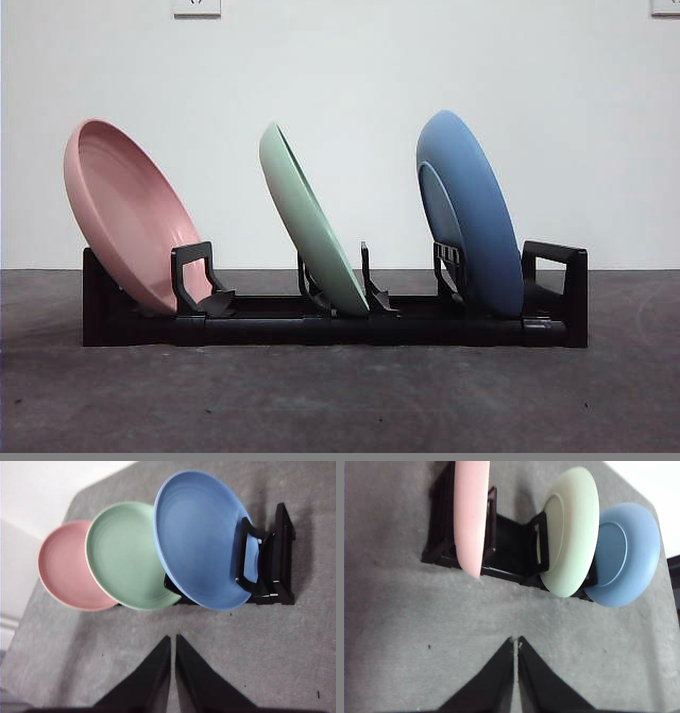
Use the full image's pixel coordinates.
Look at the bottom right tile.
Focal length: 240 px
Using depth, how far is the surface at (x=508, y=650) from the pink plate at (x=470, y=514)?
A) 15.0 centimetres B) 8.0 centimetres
A) 15.0 centimetres
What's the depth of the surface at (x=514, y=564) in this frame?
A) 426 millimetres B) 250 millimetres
A) 426 millimetres
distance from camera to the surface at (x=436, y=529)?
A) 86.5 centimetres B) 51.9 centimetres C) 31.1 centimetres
C) 31.1 centimetres
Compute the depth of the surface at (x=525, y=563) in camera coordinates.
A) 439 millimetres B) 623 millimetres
A) 439 millimetres
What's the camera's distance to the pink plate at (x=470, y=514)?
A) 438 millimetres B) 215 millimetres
B) 215 millimetres
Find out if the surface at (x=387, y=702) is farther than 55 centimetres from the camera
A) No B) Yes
A) No
